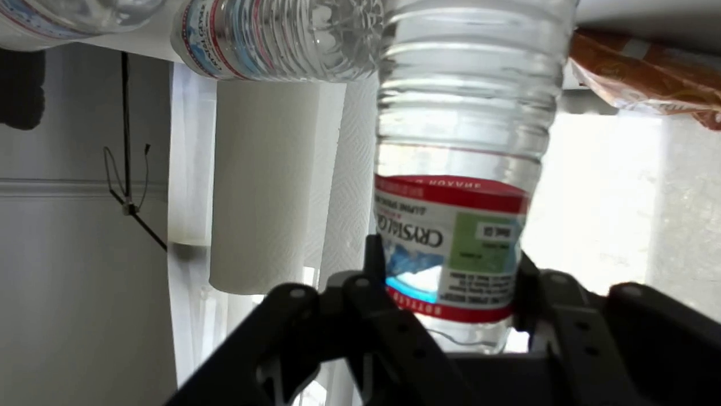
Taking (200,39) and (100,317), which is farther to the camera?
(100,317)

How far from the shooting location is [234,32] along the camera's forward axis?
10.13 inches

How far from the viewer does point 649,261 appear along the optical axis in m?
0.513

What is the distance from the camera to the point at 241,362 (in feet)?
0.291

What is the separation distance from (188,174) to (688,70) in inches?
55.19

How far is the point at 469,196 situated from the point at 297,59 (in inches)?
6.26

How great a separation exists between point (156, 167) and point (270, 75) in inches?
72.49

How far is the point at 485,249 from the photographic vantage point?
0.125 m

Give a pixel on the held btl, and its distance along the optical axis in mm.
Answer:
(462, 133), 122 mm

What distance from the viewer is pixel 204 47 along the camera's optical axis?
28.4 cm

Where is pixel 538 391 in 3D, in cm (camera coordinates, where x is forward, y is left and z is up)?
(8.3, -3.5, -3.7)

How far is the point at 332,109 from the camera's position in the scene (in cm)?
53.7

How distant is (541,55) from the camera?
11.9cm

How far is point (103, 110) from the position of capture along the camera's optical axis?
5.711 ft

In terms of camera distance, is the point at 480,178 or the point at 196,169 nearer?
the point at 480,178

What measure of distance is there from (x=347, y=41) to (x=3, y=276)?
2.048 meters

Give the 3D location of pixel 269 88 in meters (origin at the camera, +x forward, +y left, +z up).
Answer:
(0.465, 0.101, 0.127)

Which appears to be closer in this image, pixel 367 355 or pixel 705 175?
pixel 367 355
